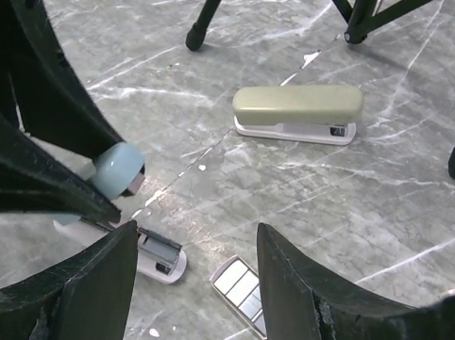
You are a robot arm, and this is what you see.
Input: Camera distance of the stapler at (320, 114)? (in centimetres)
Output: 29.3 cm
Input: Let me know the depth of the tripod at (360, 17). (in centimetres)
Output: 33.8 cm
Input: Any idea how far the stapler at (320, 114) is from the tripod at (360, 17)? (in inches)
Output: 4.7 in
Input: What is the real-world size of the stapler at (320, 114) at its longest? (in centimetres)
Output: 10.0 cm
